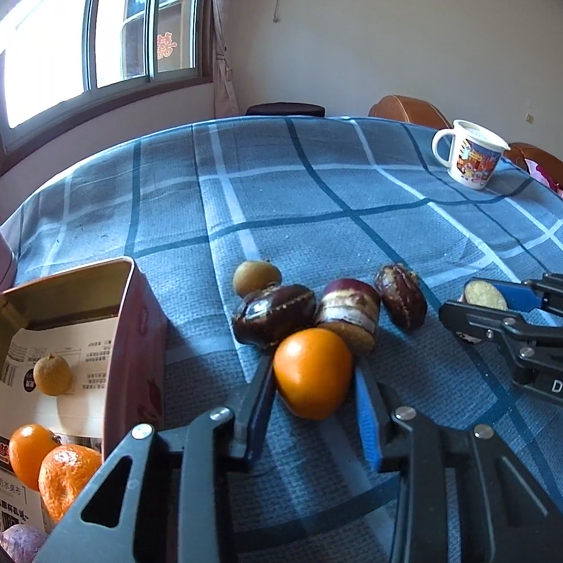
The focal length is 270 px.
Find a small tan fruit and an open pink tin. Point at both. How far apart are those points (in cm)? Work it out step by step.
Small tan fruit: pixel (257, 277), depth ≈ 14.9 cm
Open pink tin: pixel (134, 329), depth ≈ 10.0 cm
Gap in the image plane ≈ 5.5 cm
Depth gap = 14.9 - 10.0 = 4.9 cm
Straight-line distance = √(gap in the image plane² + depth gap²) = √(5.5² + 4.9²) = 7.4 cm
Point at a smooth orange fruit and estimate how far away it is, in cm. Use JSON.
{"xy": [312, 373], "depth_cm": 9.8}
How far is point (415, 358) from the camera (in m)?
0.143
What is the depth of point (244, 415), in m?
0.075
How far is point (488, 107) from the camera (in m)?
1.561
